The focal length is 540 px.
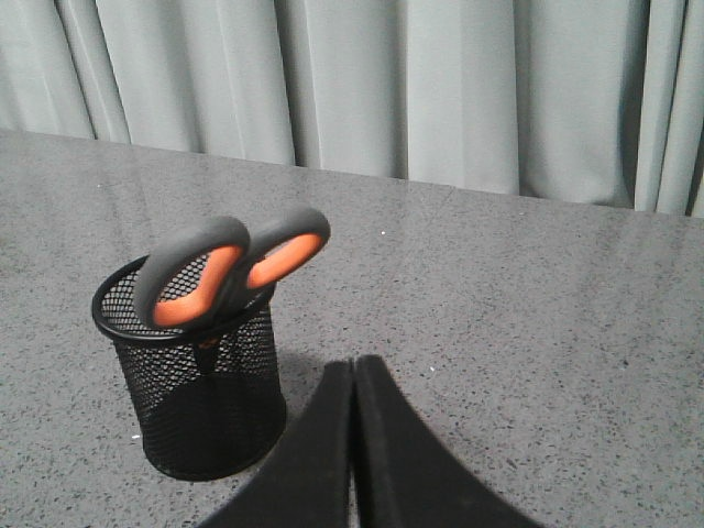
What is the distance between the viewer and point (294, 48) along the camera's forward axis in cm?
66.4

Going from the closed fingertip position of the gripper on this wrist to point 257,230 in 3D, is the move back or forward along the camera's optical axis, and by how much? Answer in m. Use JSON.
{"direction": "forward", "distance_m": 0.101}

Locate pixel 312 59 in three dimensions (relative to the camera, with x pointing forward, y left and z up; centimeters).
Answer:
(63.3, 5.0, 22.6)

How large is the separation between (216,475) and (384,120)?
1.558ft

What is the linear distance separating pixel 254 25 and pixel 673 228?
0.51 meters

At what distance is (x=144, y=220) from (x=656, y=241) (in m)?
0.51

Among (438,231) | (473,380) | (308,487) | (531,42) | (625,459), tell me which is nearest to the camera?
(308,487)

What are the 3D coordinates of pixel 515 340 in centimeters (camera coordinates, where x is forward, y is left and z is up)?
(38.0, -11.2, -6.2)

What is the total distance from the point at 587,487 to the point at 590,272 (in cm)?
22.2

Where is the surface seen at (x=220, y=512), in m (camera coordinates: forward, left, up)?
(0.065, 0.016, -0.031)

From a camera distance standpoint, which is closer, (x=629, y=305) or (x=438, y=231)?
(x=629, y=305)

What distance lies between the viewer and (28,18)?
757mm

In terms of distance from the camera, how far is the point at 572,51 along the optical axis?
1.839 ft

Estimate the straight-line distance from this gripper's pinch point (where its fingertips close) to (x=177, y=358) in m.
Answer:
0.15

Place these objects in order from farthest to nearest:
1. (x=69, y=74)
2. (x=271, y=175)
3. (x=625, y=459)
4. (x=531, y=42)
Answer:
(x=69, y=74), (x=271, y=175), (x=531, y=42), (x=625, y=459)

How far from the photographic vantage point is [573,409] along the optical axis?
0.32 m

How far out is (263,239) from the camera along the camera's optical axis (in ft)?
0.71

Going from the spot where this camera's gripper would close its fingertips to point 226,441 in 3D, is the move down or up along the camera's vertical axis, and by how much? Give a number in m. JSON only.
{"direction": "down", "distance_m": 0.065}

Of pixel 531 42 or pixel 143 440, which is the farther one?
pixel 531 42

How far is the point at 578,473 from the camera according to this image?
283mm

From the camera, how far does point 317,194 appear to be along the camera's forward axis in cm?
62.3

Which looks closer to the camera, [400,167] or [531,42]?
[531,42]

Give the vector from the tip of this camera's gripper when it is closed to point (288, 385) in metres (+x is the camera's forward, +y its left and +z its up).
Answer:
(0.229, 0.044, -0.054)

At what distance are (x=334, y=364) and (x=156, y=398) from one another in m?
0.18

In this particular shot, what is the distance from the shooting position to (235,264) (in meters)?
0.22

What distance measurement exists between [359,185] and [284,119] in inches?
5.69

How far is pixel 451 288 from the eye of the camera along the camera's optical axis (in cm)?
44.1
